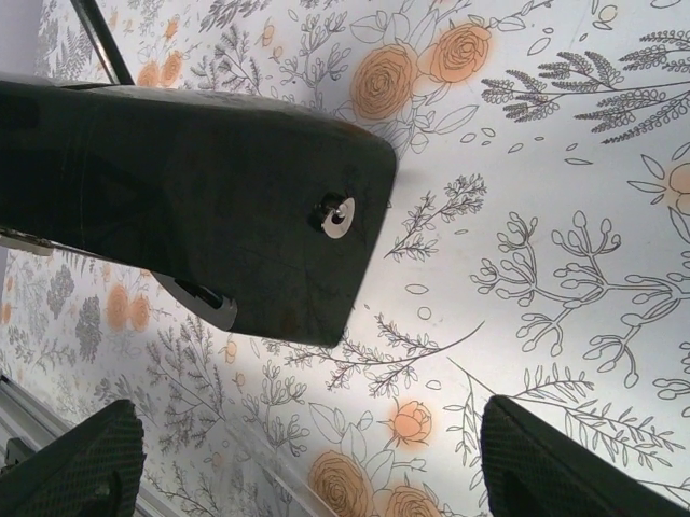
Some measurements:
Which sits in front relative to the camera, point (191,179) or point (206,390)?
Of point (191,179) and point (206,390), the camera is closer to point (191,179).

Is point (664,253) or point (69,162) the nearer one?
Between point (664,253) and point (69,162), the one that comes first in depth is point (69,162).

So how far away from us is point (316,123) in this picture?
The distance between the lens and point (316,123) is 18.7 centimeters.

